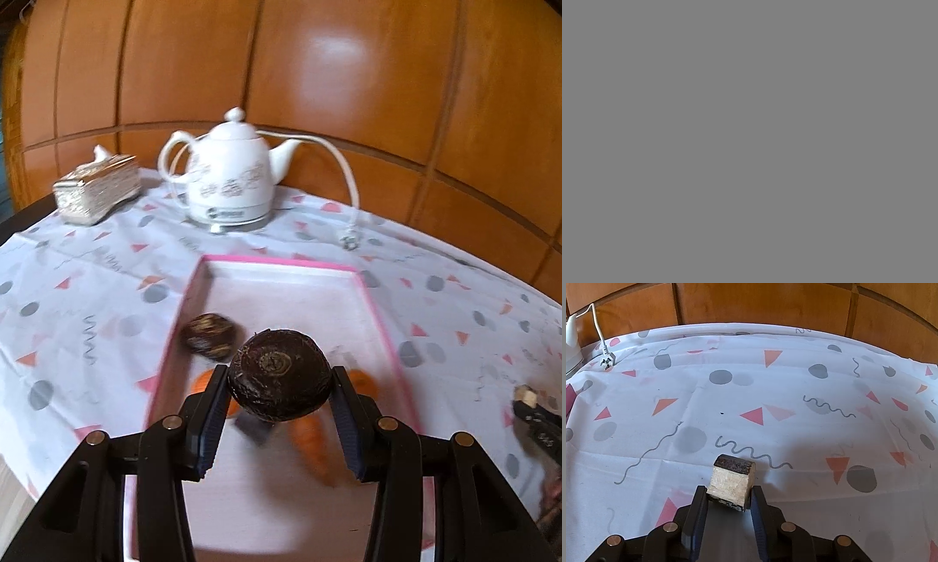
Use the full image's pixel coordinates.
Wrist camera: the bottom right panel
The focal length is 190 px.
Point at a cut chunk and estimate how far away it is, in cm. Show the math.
Location: (731, 483)
Edge pixels: (726, 505), (739, 457)
Apparent span = sqrt((739 - 726)^2 + (505 - 457)^2) = 50 px
Actual span ≈ 3.1 cm
Distance from the camera = focal length * actual span / apparent span = 190 * 3.1 / 50 = 11.8 cm
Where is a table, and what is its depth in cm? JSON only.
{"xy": [794, 398], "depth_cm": 21.0}
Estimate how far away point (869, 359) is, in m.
0.28
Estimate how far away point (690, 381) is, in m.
0.24
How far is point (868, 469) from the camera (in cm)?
13.4
